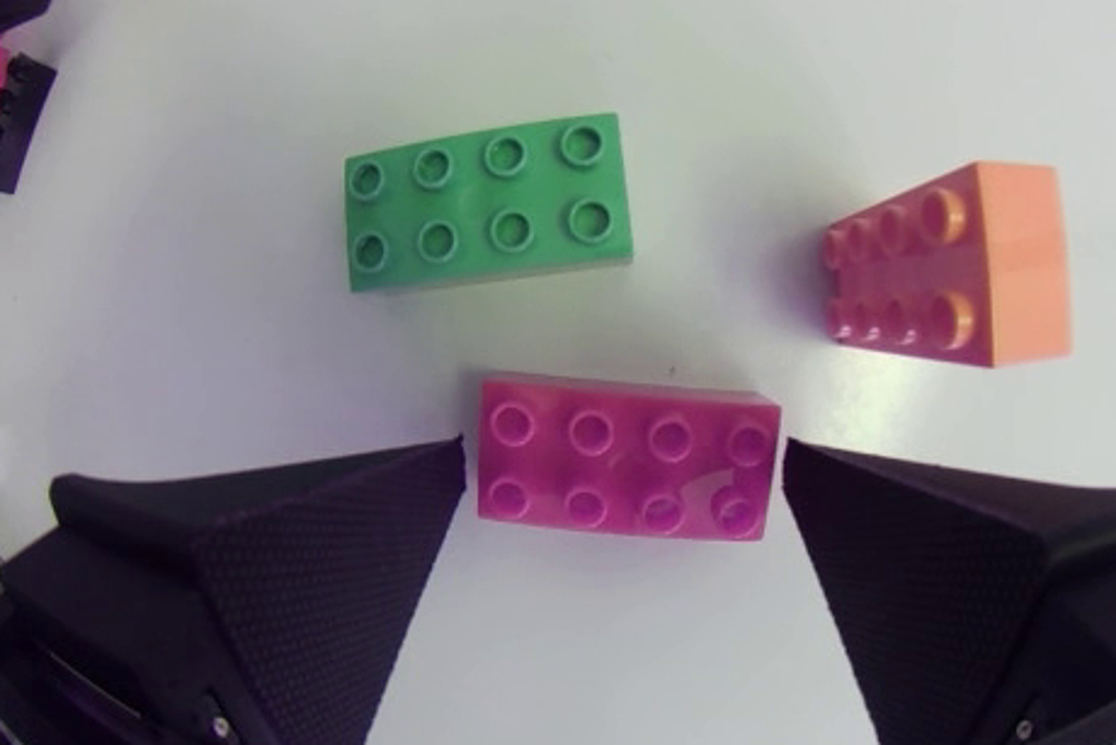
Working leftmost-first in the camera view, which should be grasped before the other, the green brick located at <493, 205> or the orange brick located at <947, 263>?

the green brick

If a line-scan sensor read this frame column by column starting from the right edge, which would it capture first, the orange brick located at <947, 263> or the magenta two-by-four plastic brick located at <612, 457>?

the orange brick

